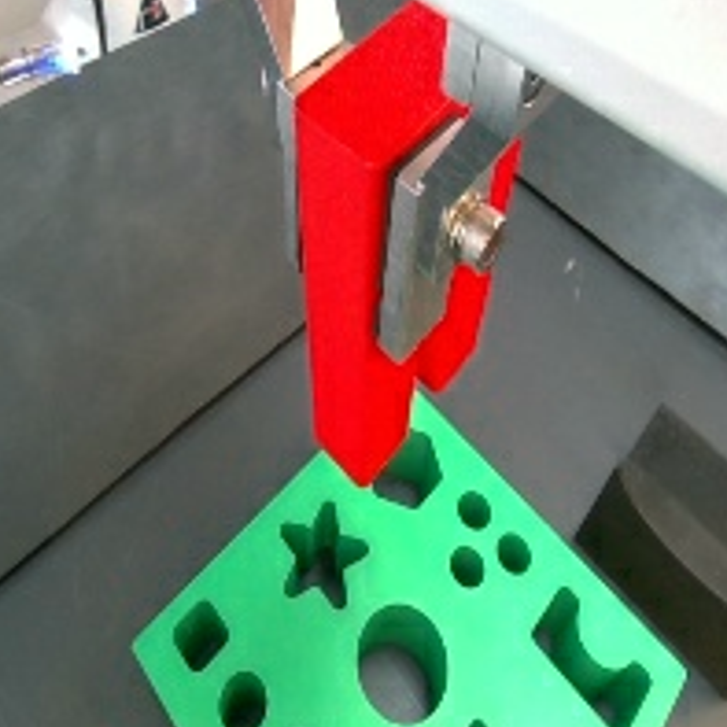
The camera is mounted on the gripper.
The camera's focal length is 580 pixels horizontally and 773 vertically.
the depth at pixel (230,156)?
469 mm
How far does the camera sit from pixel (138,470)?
431 mm
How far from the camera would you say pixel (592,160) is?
607 mm
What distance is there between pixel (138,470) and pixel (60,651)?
110 mm
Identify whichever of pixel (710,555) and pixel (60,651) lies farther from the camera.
pixel (710,555)
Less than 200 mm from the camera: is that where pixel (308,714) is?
no
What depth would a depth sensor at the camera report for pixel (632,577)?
405 mm
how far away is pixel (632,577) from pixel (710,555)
69 mm
